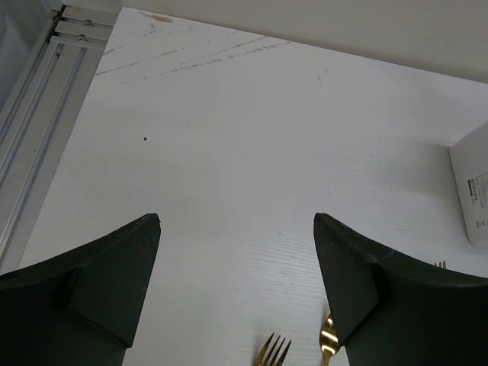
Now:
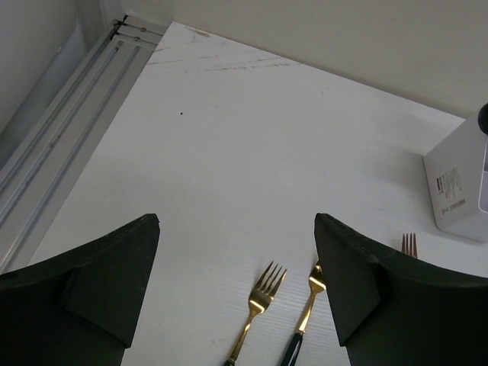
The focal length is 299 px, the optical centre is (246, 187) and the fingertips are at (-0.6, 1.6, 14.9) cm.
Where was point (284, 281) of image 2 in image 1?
[292, 347]
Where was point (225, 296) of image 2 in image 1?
out of view
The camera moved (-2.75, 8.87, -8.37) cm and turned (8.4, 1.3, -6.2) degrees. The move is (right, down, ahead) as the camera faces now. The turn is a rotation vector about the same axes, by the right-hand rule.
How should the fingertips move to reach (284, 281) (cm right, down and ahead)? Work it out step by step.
Match in image 1: (292, 347)
Lens distortion: small
Without the rotation = (292, 347) rotated by (-8.4, -1.3, 6.2) degrees = (268, 412)
Shift in y = 412 - 281 = 131 px
Pixels from centre = 412 - 187 = 225 px
Depth = (focal length × move down - pixels from centre × move ahead) / shift = (299 × 8.87 - 225 × (-8.37)) / 131 = (2652.13 - (-1883.25)) / 131 = 4535.38 / 131 = 34.6 cm
Right of the camera ≈ 4.5 cm
Down from the camera ≈ 11.0 cm
Offset = (right, down, depth) - fingertips = (4.5, 11.0, 34.6) - (-0.6, 1.6, 14.9) = (5.1, 9.4, 19.7) cm
Would the fingertips close on that exact spot? no
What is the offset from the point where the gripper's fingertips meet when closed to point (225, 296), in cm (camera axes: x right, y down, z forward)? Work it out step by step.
Match in image 1: out of view, so can't triangulate
Depth by eye ≈ 31.9 cm
Right of the camera = (x - centre x) × depth / focal length = (225 - 246) × 31.9 / 299 = -2.2 cm
Down from the camera = (y - centre y) × depth / focal length = (296 - 187) × 31.9 / 299 = 11.6 cm
Offset = (right, down, depth) - fingertips = (-2.2, 11.6, 31.9) - (-0.6, 1.6, 14.9) = (-1.6, 10.0, 17.0) cm
Would the fingertips close on that exact spot? no
